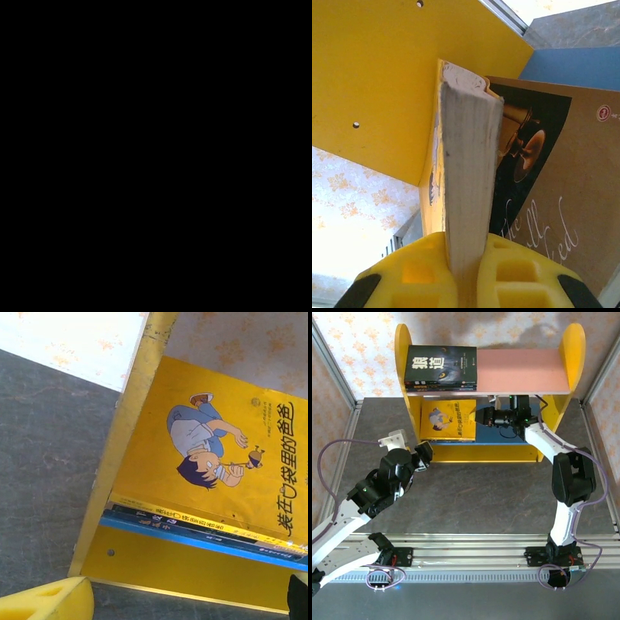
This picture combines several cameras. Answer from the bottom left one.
Q1. How far do I need to slide sideways to line up with the yellow book at 245,455?
A1. right by 0.049 m

